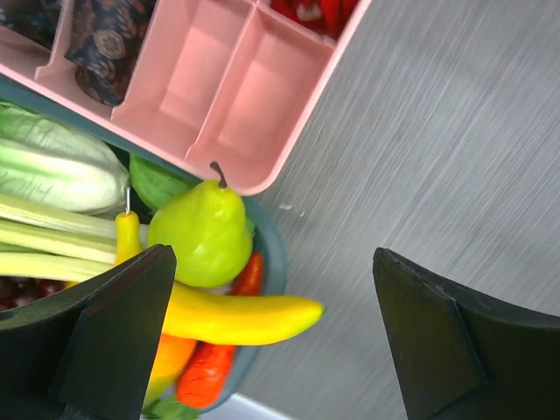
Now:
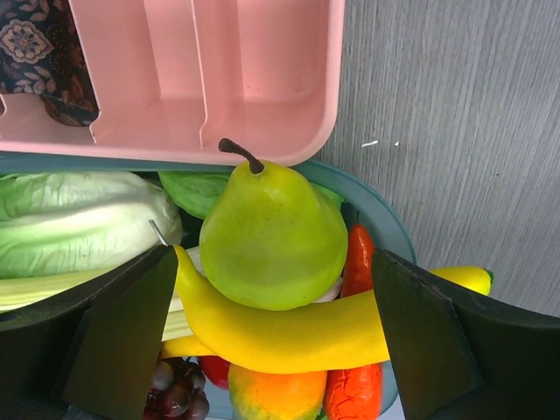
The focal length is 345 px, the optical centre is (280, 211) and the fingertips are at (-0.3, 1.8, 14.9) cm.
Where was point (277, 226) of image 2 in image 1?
[216, 226]
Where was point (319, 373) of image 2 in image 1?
[190, 344]
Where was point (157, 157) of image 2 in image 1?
[151, 149]
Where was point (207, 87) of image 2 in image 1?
[206, 123]
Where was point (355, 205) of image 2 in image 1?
[262, 240]
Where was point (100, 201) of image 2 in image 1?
[77, 157]
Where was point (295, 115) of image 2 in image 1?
[248, 167]
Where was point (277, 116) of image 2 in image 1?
[236, 162]
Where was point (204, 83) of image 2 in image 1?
[207, 119]
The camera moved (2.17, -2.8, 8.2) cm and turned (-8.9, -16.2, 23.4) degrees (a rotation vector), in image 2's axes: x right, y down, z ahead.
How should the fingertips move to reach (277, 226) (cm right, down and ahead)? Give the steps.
In image 1: (216, 226)
Lens distortion: small
Corrected for the turn = (216, 226) rotated by (8.9, 16.2, -23.4) degrees = (312, 178)
Parallax in y = 178 - 226 = -48 px
Pixels from centre = 178 - 211 = -33 px
Depth = (focal length × move down - pixels from centre × move ahead) / parallax = (345 × (-2.8) - (-33) × 8.2) / (-48) = (-966 - (-270.6)) / (-48) = -695.4 / (-48) = 14.5 cm
Right of the camera = (x - centre x) × depth / focal length = (277 - 280) × 14.5 / 345 = -0.1 cm
Down from the camera = (y - centre y) × depth / focal length = (226 - 211) × 14.5 / 345 = 0.6 cm
From the fingertips = (right, down, depth) - fingertips = (-0.1, 0.6, 14.5) - (-0.3, 1.8, 14.9) = (0.2, -1.2, -0.4) cm
If I closed now, would that point be between the fingertips? maybe
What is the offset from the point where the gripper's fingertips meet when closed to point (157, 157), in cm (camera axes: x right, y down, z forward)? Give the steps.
In image 1: (151, 149)
Lens distortion: small
Corrected for the turn = (151, 149) rotated by (8.9, 16.2, -23.4) degrees = (226, 135)
Parallax in x = 226 - 157 = 69 px
Pixels from centre = 226 - 280 = -54 px
Depth = (focal length × move right - pixels from centre × move ahead) / parallax = (345 × 2.17 - (-54) × 8.2) / 69 = (748.65 - (-442.8)) / 69 = 1191.45 / 69 = 17.3 cm
Right of the camera = (x - centre x) × depth / focal length = (157 - 280) × 17.3 / 345 = -6.2 cm
Down from the camera = (y - centre y) × depth / focal length = (157 - 211) × 17.3 / 345 = -2.7 cm
From the fingertips = (right, down, depth) - fingertips = (-6.2, -2.7, 17.3) - (-0.3, 1.8, 14.9) = (-5.9, -4.5, 2.4) cm
If I closed now, would that point be between the fingertips? no
